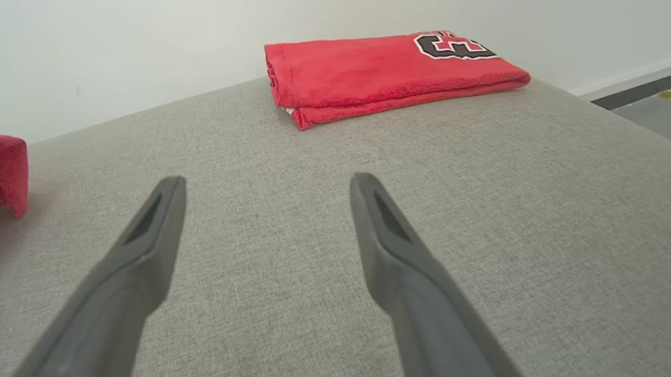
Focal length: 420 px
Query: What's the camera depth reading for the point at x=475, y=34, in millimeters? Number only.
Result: 718
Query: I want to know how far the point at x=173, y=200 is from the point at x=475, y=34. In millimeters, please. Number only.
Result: 730
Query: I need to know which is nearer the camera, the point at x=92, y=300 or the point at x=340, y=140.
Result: point at x=92, y=300
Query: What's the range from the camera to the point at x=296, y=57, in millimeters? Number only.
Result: 397
